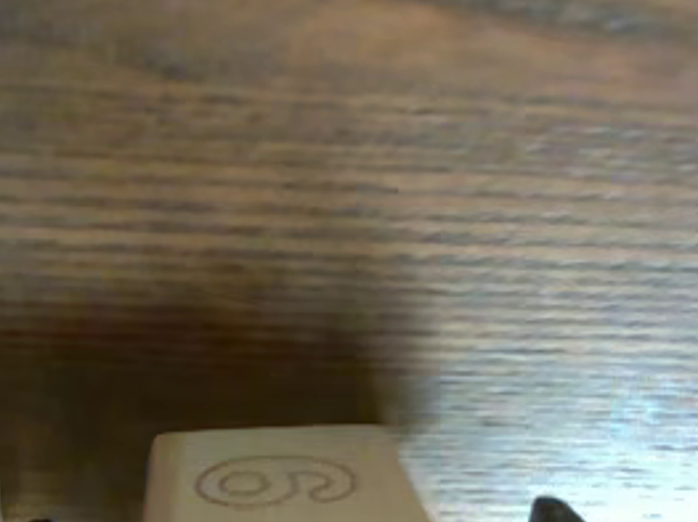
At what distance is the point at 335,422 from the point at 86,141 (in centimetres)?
4.7

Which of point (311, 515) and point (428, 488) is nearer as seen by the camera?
point (311, 515)

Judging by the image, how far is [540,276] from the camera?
0.111 m

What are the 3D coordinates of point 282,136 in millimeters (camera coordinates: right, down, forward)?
(-8, -15, 102)

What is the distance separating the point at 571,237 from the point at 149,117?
2.13 inches

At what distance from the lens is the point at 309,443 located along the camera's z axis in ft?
0.341

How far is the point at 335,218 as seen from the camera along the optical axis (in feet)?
0.345

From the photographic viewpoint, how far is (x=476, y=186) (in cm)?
10.7

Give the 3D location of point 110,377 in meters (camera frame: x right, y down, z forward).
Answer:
(-0.030, 0.014, 0.105)

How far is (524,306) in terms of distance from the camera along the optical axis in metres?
0.112

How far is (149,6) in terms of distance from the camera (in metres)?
0.096

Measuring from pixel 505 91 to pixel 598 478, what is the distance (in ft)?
0.176

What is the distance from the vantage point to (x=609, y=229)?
0.111m

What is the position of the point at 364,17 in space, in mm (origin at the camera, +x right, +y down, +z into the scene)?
(2, -28, 100)

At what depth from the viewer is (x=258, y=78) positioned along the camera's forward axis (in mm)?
100

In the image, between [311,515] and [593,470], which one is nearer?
[311,515]

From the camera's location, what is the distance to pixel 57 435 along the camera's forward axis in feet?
0.345

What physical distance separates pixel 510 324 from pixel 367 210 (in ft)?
0.079

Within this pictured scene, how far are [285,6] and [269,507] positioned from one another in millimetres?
56

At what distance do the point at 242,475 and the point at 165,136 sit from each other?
0.040 meters
